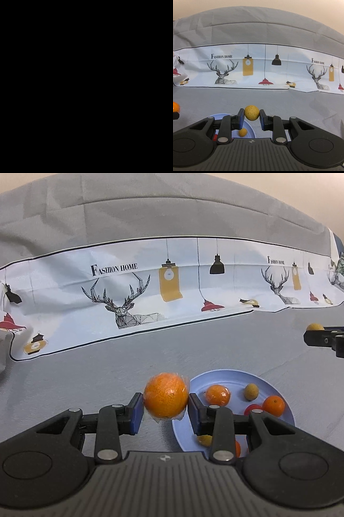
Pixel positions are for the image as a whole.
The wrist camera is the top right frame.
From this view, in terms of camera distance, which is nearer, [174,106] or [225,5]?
[174,106]

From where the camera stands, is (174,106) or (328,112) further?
(328,112)

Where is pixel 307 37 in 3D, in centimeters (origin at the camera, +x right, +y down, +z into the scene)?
(31.9, -30.8, 52.4)

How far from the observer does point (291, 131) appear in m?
0.080

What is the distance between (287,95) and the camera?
0.465 m

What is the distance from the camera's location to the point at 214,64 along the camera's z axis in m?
0.541

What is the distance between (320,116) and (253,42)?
52.0 cm

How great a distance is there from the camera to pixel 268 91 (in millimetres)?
484

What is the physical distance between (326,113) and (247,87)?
16.50 inches

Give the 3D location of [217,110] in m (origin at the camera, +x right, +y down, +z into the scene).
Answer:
(-0.163, 0.100, 0.356)

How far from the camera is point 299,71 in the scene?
1.942 feet

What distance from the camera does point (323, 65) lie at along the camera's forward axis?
584mm

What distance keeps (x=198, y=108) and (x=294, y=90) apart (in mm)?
477

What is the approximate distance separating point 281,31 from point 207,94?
20.74 inches

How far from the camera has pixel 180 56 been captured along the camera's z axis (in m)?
0.457

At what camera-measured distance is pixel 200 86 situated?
460mm

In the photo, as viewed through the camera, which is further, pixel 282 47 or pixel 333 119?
pixel 282 47

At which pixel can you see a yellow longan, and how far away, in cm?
(251, 112), 13.4 cm
